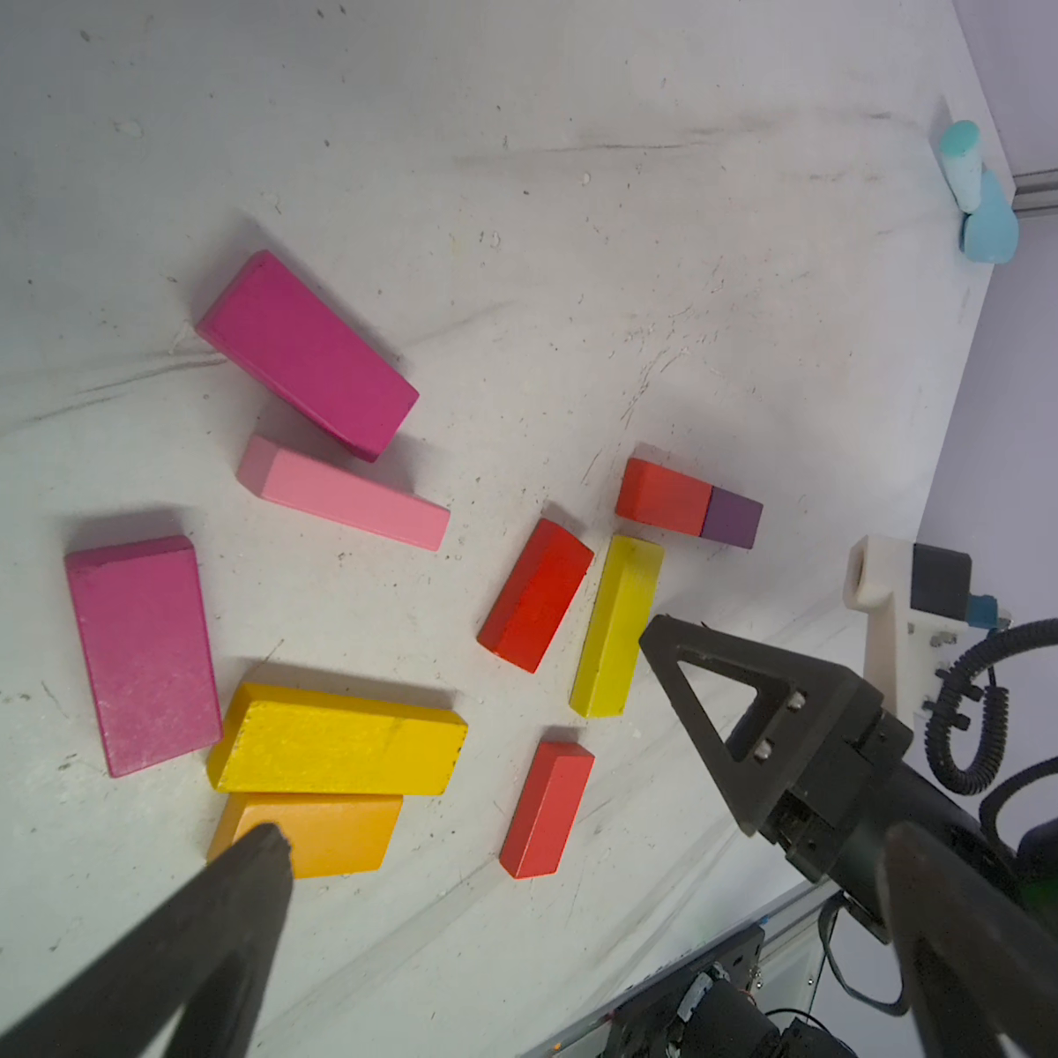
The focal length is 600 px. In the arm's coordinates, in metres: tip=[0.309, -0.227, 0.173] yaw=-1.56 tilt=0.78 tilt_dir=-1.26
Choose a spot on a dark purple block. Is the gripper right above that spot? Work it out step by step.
Dark purple block: at (732, 518)
Spot straight below the gripper: (283, 590)
Offset right in the image ≈ 0.246 m
Offset up in the image ≈ -0.017 m, after correcting for the viewing angle (in raw pixels, the point is above the landing spot)
Image right, in the arm's axes = (cos(yaw), sin(yaw)) = (cos(-1.56), sin(-1.56)) = (0.011, -1.000)
Image up, in the arm's axes = (-sin(yaw), cos(yaw)) = (1.000, 0.011)
Move = offset right × image right + offset up × image up = 0.246 × (0.011, -1.000) + (-0.017) × (1.000, 0.011) = (-0.014, -0.246) m
New position = tip + move = (0.309, -0.227) + (-0.014, -0.246) = (0.295, -0.473) m
Distance to move = √((-0.014)² + (-0.246)²) = 0.246 m
Lined up (within 0.02 m)? 0.246 ≥ 0.02, so no
